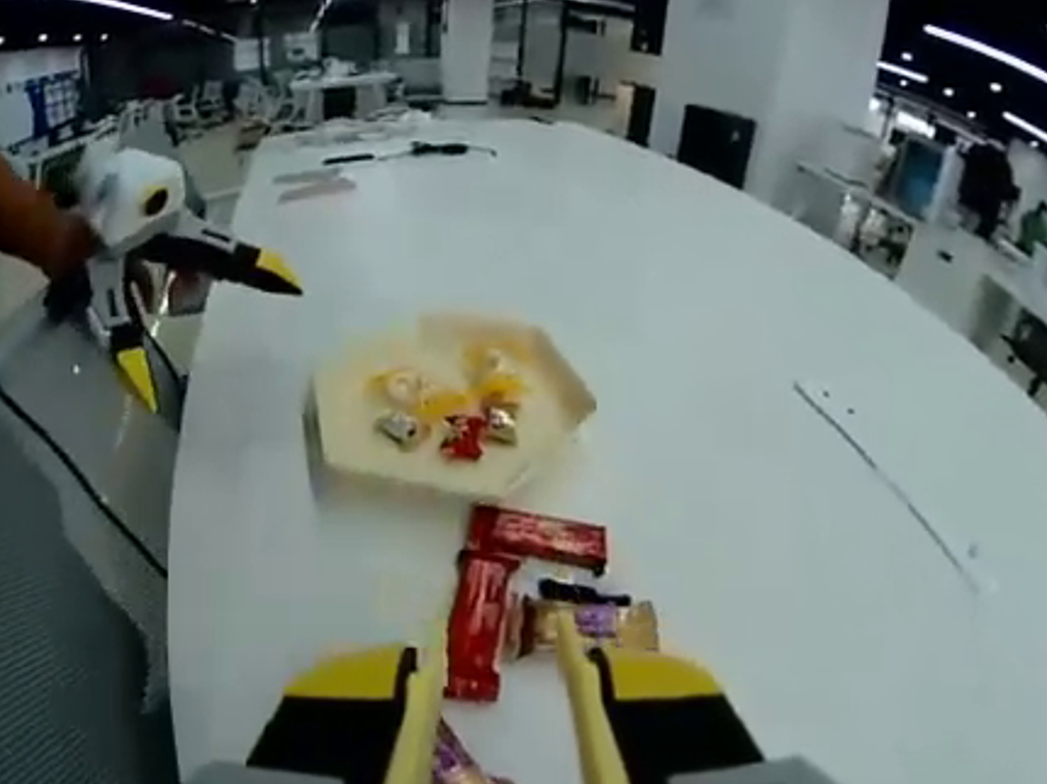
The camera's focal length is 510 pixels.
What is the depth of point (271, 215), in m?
0.759
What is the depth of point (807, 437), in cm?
41.8
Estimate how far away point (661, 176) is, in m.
1.139
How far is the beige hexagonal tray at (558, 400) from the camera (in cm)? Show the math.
Actual span ≈ 21.0 cm
Edges: (314, 380), (580, 424)
Span in the image = √((580 − 314)² + (424 − 380)²) = 270 px
Depth = focal length × actual span / span in the image = 510 × 21.0 / 270 = 39.7 cm
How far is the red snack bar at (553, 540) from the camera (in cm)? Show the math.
Actual span ≈ 8.7 cm
Edges: (468, 525), (607, 550)
Span in the image = √((607 − 468)² + (550 − 525)²) = 141 px
Depth = focal length × actual span / span in the image = 510 × 8.7 / 141 = 31.5 cm
